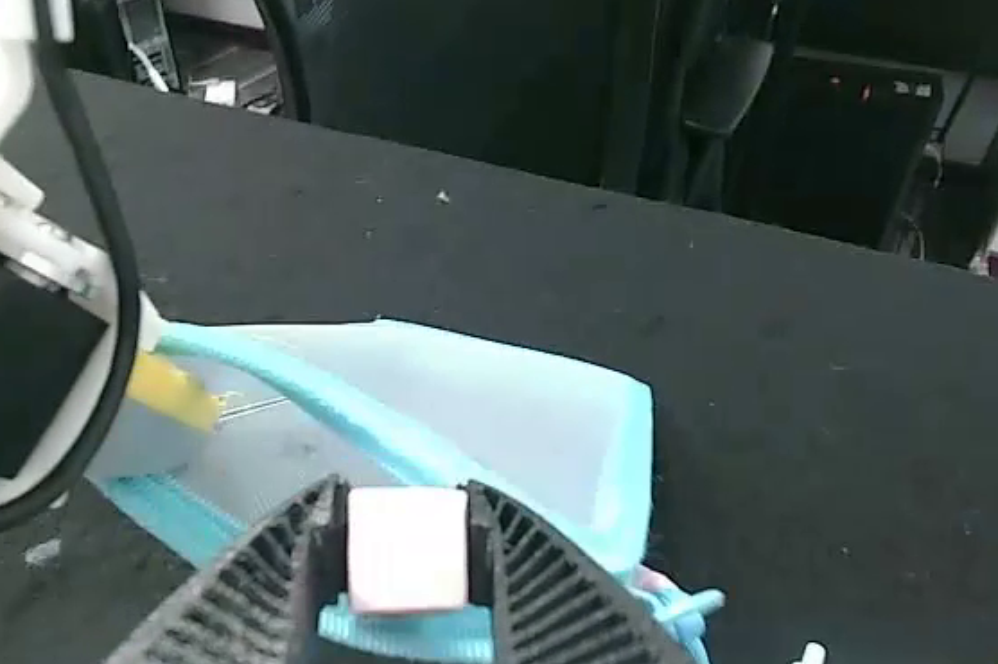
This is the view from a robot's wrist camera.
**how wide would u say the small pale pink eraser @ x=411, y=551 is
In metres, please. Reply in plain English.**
A gripper closing on the small pale pink eraser @ x=411, y=551 needs an opening of about 0.018 metres.

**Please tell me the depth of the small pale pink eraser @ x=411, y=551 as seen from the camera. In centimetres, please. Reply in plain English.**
The distance between the lens and the small pale pink eraser @ x=411, y=551 is 12.5 centimetres.

